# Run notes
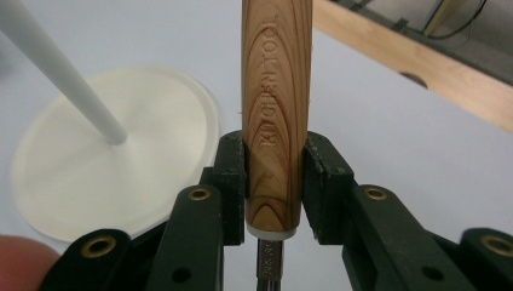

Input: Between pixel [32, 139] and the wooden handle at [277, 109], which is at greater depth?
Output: Pixel [32, 139]
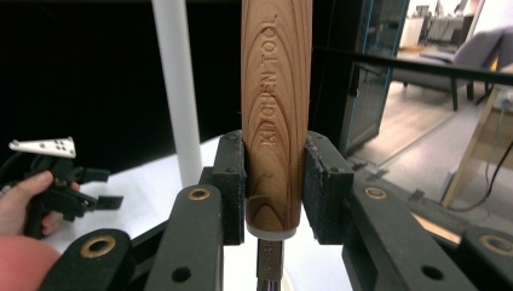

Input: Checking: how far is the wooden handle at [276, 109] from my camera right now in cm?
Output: 8.5 cm
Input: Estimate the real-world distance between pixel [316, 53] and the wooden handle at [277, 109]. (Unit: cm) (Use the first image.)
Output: 27.7 cm
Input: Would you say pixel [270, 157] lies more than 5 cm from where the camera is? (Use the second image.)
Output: Yes
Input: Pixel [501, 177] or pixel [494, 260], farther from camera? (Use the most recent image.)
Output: Pixel [501, 177]
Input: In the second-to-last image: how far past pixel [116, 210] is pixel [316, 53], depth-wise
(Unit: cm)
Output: 10.2 cm
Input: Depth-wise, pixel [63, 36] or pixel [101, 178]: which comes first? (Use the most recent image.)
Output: Pixel [101, 178]
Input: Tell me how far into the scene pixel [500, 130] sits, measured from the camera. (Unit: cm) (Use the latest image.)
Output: 113.6 cm
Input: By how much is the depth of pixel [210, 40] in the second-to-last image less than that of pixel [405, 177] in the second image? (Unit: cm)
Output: 130.6 cm
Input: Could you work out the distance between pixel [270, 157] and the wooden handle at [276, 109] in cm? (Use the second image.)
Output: 1.6 cm
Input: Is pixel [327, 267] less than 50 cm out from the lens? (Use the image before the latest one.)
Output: Yes
